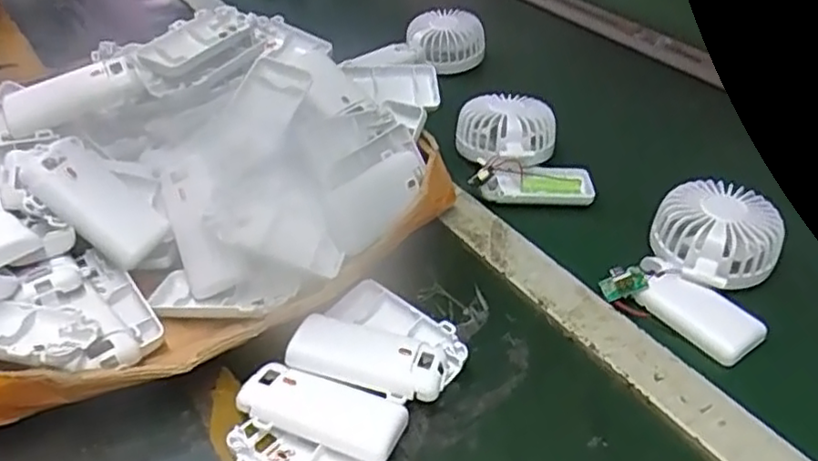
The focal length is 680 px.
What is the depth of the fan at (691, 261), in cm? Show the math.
Edges: (611, 267), (756, 347)
Actual size ≈ 11.7 cm
Apparent size = √((756 − 611)² + (347 − 267)²) = 166 px
Depth = focal length × actual size / apparent size = 680 × 11.7 / 166 = 47.9 cm
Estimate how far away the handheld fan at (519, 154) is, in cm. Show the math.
Edges: (467, 183), (593, 183)
Actual size ≈ 11.0 cm
Apparent size = 593 − 467 = 126 px
Depth = focal length × actual size / apparent size = 680 × 11.0 / 126 = 59.4 cm
